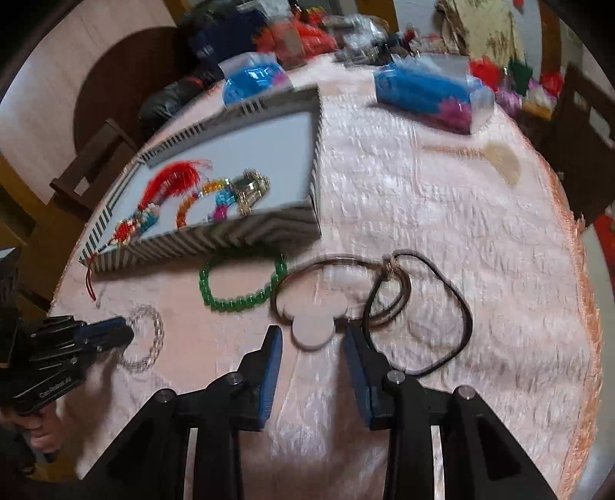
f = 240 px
point (239, 75) depth from viewpoint ... 32 cm
distance from point (302, 466) to point (154, 113) ... 102 cm
point (154, 113) depth (from camera) ... 59 cm
point (239, 75) → point (462, 215) length ... 45 cm
point (436, 158) ↔ point (388, 100) distance ... 13 cm
point (388, 100) depth (from camera) ... 23 cm
camera proximity point (462, 215) vs point (454, 344) ... point (454, 344)
distance from camera to point (436, 158) ... 17 cm
